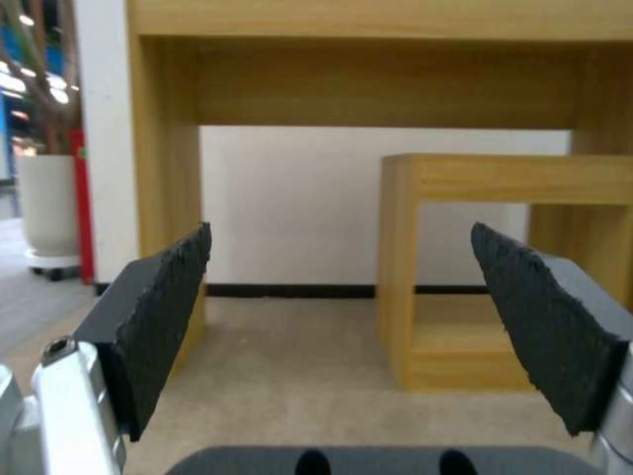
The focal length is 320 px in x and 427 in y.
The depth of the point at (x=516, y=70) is 970 millimetres.
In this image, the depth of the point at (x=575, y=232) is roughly 835 millimetres.
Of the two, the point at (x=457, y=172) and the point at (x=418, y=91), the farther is the point at (x=418, y=91).
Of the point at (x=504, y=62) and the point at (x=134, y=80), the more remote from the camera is the point at (x=504, y=62).
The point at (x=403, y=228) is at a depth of 783 millimetres.
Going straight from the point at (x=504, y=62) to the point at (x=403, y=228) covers 558 millimetres.
